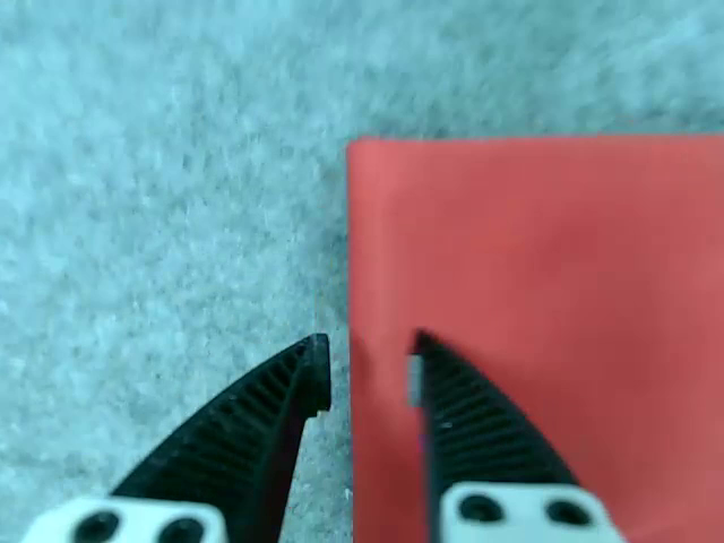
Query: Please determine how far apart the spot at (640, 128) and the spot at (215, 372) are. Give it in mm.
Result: 143mm.
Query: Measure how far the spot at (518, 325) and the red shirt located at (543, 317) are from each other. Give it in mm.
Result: 7mm.
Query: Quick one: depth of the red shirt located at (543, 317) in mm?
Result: 144mm.
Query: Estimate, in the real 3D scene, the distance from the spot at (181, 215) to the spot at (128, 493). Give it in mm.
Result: 82mm.
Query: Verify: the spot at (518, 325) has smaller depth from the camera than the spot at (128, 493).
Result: No.
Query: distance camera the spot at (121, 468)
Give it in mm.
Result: 148mm.
